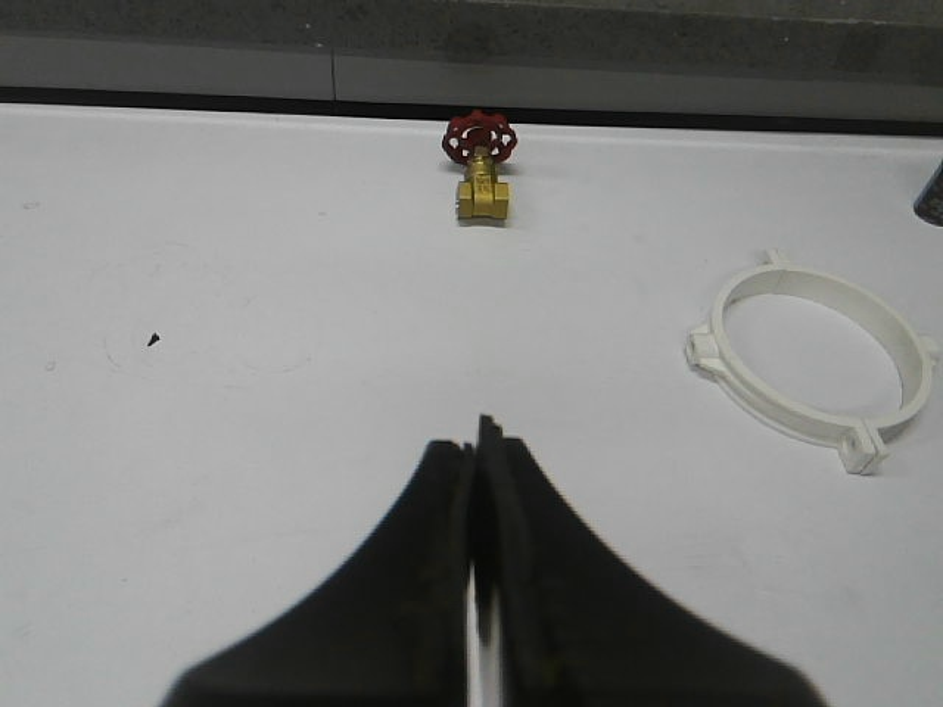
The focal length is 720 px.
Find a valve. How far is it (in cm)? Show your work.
Location: (479, 140)
Edge pixels: (476, 216), (480, 111)
Span in the image = sqrt((480 - 476)^2 + (216 - 111)^2) = 105 px
Physical span: about 7.2 cm
Distance = focal length * physical span / span in the image = 720 * 7.2 / 105 = 49.4 cm
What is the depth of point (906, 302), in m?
0.46
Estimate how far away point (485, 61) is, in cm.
54.3
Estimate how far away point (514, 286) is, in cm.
45.3
